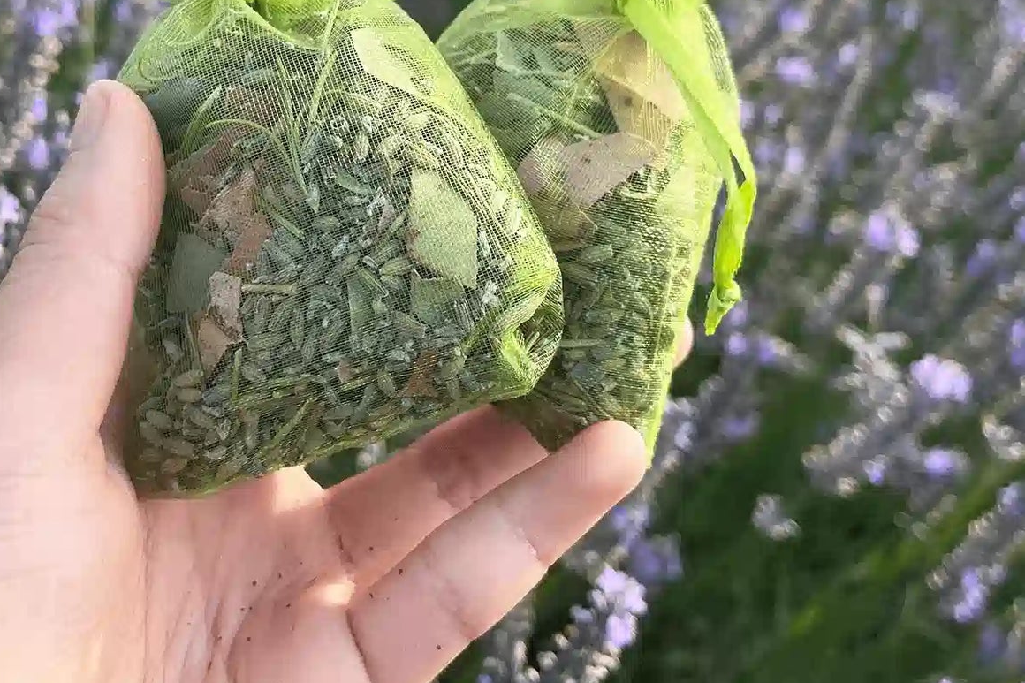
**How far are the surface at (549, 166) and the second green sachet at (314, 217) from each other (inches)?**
1.9

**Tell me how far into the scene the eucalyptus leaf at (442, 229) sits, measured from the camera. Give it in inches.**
11.9

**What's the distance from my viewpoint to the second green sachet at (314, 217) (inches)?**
11.9

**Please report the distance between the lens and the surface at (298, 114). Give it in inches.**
12.0

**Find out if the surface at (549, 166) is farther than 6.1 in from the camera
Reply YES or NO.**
YES

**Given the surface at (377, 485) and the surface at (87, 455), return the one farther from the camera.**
surface at (377, 485)

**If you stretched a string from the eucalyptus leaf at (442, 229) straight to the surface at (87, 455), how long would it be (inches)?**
2.9

